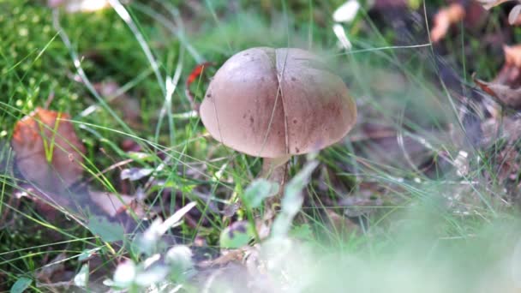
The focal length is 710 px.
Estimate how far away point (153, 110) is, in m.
0.46
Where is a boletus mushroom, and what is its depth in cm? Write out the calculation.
Location: (277, 105)
Edge pixels: (201, 104), (356, 110)
Size in pixels = sqrt((356 - 201)^2 + (110 - 104)^2) = 155 px
True size: about 7.0 cm
Distance from the camera = focal length * true size / size in pixels = 710 * 7.0 / 155 = 32.1 cm
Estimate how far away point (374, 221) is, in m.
0.35
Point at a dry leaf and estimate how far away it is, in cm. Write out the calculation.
Location: (48, 150)
Edge pixels: (32, 112), (64, 190)
Size in pixels = sqrt((64 - 32)^2 + (190 - 112)^2) = 84 px
True size: about 4.5 cm
Distance from the camera = focal length * true size / size in pixels = 710 * 4.5 / 84 = 38.0 cm
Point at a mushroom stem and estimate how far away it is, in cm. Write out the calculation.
Location: (275, 176)
Edge pixels: (272, 212), (278, 157)
Size in pixels = sqrt((278 - 272)^2 + (212 - 157)^2) = 55 px
True size: about 2.8 cm
Distance from the camera = focal length * true size / size in pixels = 710 * 2.8 / 55 = 36.1 cm
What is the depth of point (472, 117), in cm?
36.9
